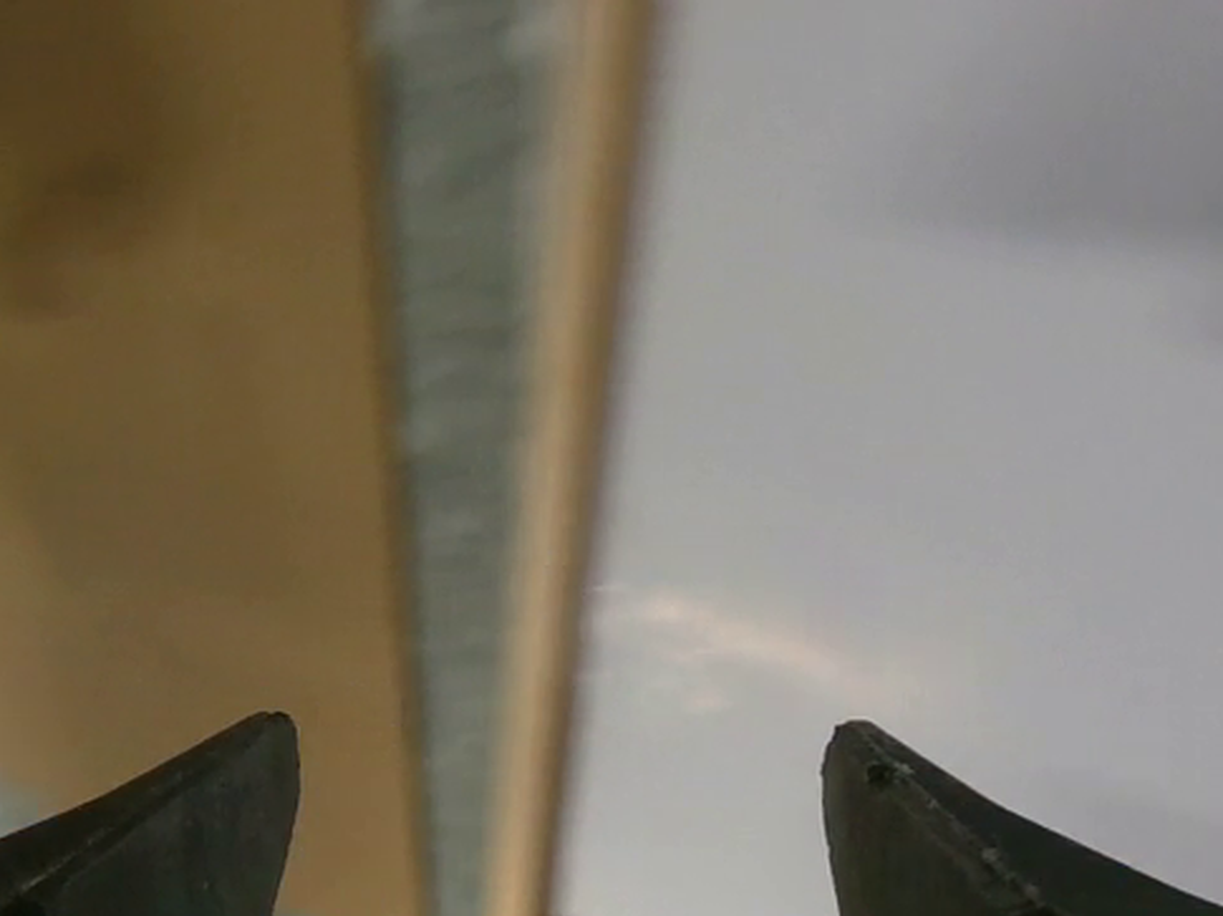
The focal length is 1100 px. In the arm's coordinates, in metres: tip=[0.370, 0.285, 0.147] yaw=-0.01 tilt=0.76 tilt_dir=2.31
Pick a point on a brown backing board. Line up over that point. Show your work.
Brown backing board: at (139, 288)
Spot straight below the gripper: (891, 517)
Gap right in the picture ≈ -0.248 m
Gap up in the picture ≈ 0.045 m
Picture right, in the arm's axes = (cos(yaw), sin(yaw)) = (cos(-0.01), sin(-0.01)) = (1.000, -0.010)
Picture up, in the arm's axes = (-sin(yaw), cos(yaw)) = (0.010, 1.000)
Move = gap right · picture right + gap up · picture up = -0.248 · (1.000, -0.010) + 0.045 · (0.010, 1.000) = (-0.248, 0.047) m
Goal = tip + move = (0.370, 0.285) + (-0.248, 0.047) = (0.122, 0.332) m
Length of the move = √((-0.248)² + 0.047²) = 0.252 m
Already lined up (within 0.02 m)? 0.252 ≥ 0.02, so no
